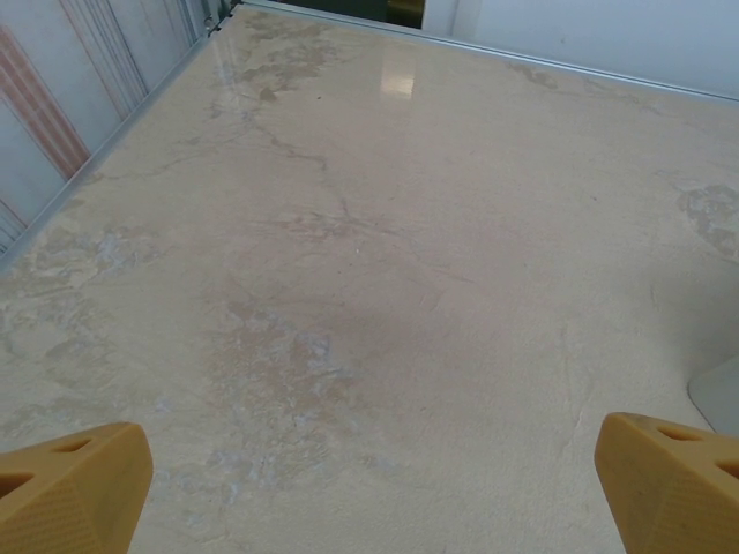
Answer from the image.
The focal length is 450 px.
From where the picture was taken, point (163, 212) is about 330 mm away.
From point (484, 399) to point (678, 90) it is 383 mm.
Between point (484, 399) and point (28, 120), the one that comes first in depth is point (484, 399).
In the real scene, point (35, 27) and point (28, 120) are separated by 70 mm, point to point.
The camera sees point (592, 217) at a depth of 342 mm.
Seen from the camera, point (35, 27) lies further off than point (285, 297) by about 46 mm.
Along the camera's viewing axis, point (678, 90) is 432 mm out.
